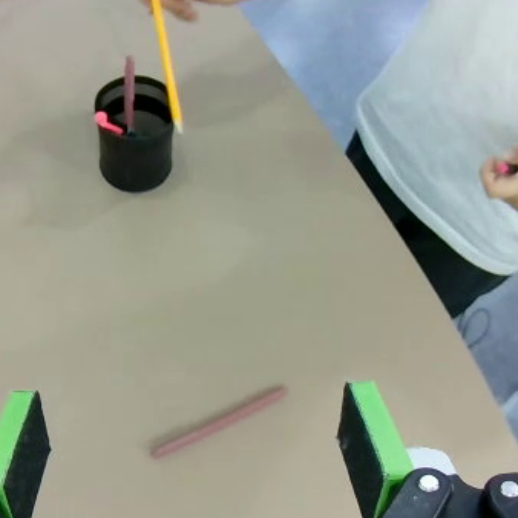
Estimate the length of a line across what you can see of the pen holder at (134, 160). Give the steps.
Actual size ≈ 7.4 cm
Opposite edges: (99, 137), (172, 131)
Size in the image = sqrt((172 - 99)^2 + (137 - 131)^2) = 73 px
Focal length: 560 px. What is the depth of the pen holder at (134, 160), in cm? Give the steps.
Distance from the camera = focal length * actual size / size in the image = 560 * 7.4 / 73 = 56.8 cm
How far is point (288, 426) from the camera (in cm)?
50.4
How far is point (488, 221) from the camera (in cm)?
63.8
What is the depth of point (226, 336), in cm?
54.1
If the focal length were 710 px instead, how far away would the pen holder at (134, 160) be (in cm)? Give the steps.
Distance from the camera = focal length * actual size / size in the image = 710 * 7.4 / 73 = 72.0 cm
